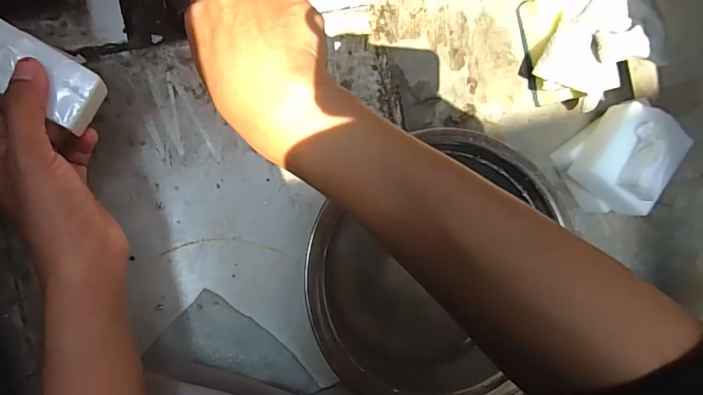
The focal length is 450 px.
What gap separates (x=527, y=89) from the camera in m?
0.48

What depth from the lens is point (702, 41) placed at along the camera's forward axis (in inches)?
20.10

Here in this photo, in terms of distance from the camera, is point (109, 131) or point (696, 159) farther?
point (696, 159)

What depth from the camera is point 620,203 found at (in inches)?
17.55

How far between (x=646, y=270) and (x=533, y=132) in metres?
0.19

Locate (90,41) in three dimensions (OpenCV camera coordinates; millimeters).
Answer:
(-223, -132, 366)

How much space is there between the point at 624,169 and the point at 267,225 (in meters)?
0.32

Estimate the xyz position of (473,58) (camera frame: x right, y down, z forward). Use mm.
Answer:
(117, -136, 466)

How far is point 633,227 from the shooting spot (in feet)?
1.67

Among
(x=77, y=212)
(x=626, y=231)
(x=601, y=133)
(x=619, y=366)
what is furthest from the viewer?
(x=626, y=231)

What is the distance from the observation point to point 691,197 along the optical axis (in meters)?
0.52

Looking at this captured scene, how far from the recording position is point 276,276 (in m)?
0.41

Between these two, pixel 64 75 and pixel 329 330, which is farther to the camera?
pixel 329 330

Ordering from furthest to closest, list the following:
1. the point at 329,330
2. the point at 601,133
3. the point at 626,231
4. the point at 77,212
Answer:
the point at 626,231 > the point at 601,133 > the point at 329,330 > the point at 77,212

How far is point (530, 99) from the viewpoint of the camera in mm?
479

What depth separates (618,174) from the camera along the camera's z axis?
0.43 metres

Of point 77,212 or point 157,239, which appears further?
point 157,239

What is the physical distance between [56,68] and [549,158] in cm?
43.7

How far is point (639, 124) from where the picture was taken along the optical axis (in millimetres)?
431

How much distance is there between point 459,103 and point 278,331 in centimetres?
28.0

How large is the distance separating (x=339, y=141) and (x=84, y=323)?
0.17 meters

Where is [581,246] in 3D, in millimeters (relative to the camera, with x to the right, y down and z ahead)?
(93, 20, 197)

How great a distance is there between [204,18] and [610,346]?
247 millimetres
